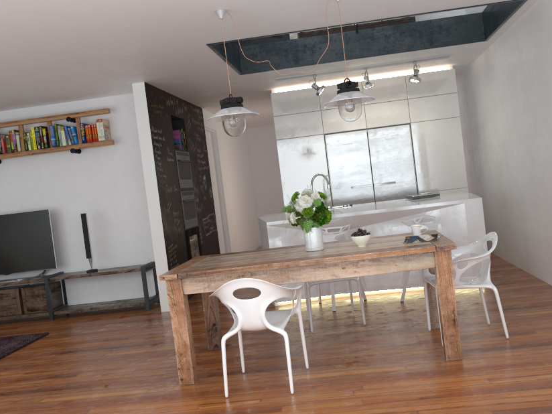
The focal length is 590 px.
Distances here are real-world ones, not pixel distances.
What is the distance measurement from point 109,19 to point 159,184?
2612 mm

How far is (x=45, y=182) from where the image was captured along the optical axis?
23.8ft

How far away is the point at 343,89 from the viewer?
4.07 meters

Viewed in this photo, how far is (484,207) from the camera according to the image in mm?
7882

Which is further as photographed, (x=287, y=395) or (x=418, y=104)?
(x=418, y=104)

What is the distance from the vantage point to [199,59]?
5.71 m

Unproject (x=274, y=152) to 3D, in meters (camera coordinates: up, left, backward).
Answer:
(1.15, 0.02, -12.48)

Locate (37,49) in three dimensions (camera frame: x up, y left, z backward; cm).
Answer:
(124, 186, -473)

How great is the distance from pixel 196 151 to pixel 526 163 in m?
4.40

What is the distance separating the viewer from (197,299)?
7114mm

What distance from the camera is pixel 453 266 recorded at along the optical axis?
395 cm

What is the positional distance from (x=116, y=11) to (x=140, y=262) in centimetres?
374

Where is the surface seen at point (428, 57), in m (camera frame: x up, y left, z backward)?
(1.74, -1.78, -6.86)

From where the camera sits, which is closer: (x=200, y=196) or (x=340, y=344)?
(x=340, y=344)

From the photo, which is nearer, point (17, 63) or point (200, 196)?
point (17, 63)

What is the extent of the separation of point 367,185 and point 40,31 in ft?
14.9

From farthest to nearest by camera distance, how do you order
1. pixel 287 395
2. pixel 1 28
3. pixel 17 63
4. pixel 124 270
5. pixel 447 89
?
pixel 447 89 > pixel 124 270 > pixel 17 63 > pixel 1 28 > pixel 287 395

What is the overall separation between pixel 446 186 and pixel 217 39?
12.7 ft

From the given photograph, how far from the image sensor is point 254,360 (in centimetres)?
428

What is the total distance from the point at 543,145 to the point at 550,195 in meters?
0.44

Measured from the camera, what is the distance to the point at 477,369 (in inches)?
137

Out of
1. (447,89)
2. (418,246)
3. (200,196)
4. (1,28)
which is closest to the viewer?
(418,246)

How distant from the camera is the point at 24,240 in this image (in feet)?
23.3
